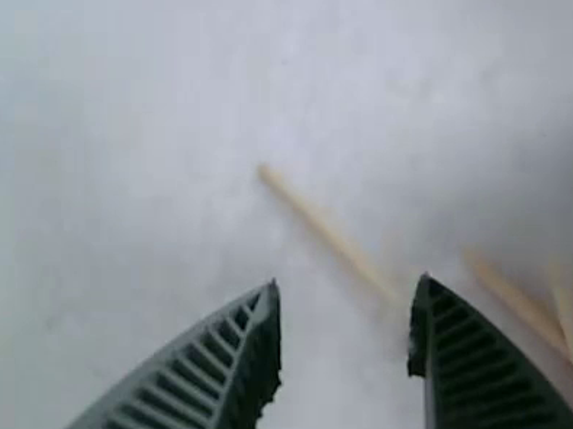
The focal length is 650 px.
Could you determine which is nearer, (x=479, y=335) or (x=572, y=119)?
(x=479, y=335)

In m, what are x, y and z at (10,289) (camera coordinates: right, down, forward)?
(-0.088, 0.024, 0.216)

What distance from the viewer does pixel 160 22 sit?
24.6 centimetres

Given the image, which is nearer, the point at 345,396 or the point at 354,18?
the point at 345,396

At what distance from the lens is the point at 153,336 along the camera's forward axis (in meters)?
0.202

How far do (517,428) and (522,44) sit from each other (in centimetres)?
16.2

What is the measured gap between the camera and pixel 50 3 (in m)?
0.257

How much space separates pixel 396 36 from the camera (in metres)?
0.227

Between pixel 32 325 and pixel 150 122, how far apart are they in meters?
0.076

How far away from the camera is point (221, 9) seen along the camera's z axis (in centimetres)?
24.3

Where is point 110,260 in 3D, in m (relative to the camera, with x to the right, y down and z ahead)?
(-0.056, 0.014, 0.214)

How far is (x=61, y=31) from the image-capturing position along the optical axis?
0.251 m

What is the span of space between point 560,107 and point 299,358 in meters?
0.115

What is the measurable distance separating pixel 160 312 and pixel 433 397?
0.397 ft

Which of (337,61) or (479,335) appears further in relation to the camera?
(337,61)

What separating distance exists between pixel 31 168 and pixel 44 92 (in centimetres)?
3.1

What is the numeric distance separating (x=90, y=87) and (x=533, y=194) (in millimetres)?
158

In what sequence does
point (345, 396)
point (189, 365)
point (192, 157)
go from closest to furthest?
point (189, 365), point (345, 396), point (192, 157)

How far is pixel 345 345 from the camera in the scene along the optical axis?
0.630 ft

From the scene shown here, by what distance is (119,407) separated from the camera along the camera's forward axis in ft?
0.315

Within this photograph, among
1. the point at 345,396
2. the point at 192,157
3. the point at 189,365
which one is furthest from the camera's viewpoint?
the point at 192,157

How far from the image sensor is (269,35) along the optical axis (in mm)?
235

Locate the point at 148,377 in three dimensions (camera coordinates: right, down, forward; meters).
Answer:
(-0.021, 0.024, 0.102)
